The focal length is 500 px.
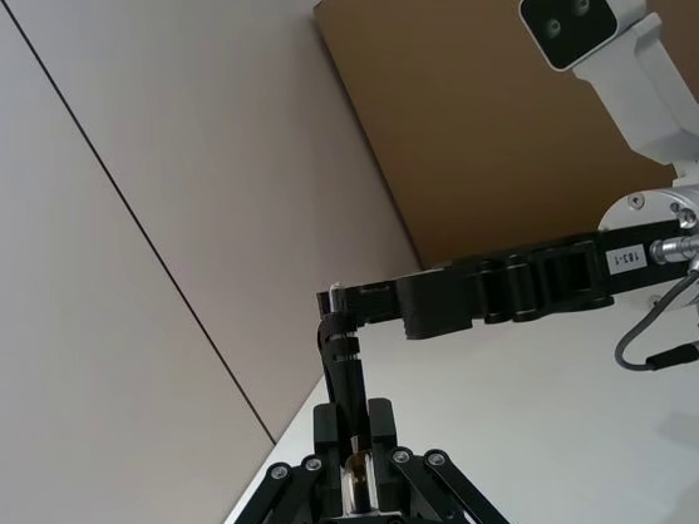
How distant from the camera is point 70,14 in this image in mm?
510

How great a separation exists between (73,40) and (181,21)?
18.2cm

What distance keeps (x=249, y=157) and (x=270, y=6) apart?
1.082ft

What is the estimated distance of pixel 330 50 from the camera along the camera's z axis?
0.92 m

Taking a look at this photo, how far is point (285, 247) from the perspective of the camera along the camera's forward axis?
0.73 m

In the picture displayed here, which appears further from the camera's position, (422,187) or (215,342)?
(422,187)

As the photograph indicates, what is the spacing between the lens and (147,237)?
530 mm

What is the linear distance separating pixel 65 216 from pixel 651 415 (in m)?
0.57

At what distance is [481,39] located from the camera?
788 mm

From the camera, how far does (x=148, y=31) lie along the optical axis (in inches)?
23.56

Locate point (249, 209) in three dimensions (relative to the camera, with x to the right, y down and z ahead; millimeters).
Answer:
(-139, -72, 680)

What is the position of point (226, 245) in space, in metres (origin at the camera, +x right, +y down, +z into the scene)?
(-0.157, -0.022, 0.627)

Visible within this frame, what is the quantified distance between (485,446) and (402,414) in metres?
0.12

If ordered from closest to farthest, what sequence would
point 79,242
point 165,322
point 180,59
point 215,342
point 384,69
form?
point 79,242 < point 165,322 < point 215,342 < point 180,59 < point 384,69

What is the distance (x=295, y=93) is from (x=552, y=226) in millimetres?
504

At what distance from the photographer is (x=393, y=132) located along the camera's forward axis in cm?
92.7

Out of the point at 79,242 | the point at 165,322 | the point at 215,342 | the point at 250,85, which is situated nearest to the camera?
the point at 79,242

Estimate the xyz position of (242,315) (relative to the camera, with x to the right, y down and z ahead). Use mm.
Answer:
(-135, 67, 622)

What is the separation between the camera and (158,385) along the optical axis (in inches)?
19.55

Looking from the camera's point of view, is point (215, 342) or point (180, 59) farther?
point (180, 59)

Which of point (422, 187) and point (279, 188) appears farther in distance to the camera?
point (422, 187)

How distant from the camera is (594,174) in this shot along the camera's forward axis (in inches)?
31.60

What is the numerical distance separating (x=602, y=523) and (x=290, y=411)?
1.267 feet
